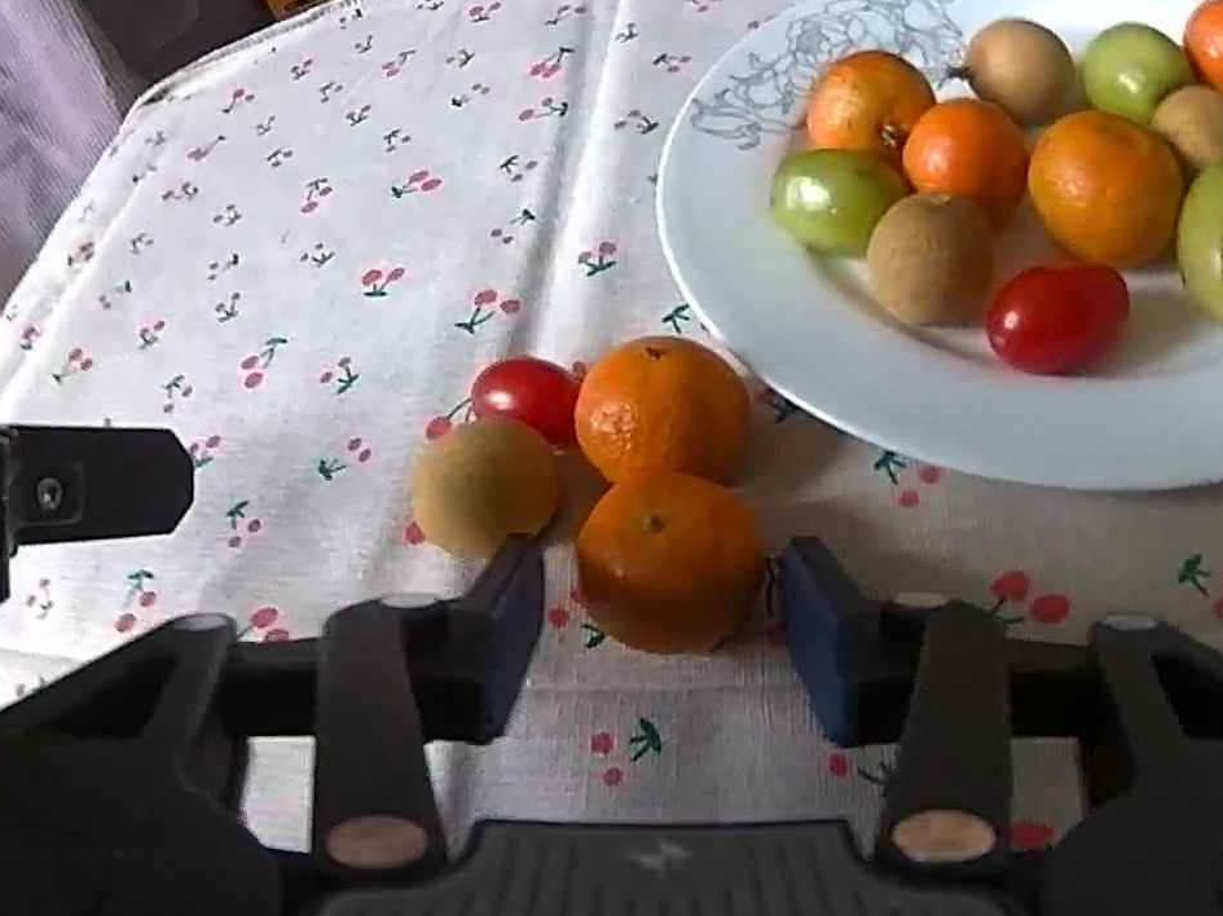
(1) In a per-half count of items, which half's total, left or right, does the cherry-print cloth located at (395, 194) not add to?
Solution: Right
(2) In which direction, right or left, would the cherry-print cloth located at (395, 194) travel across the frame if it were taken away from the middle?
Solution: Left
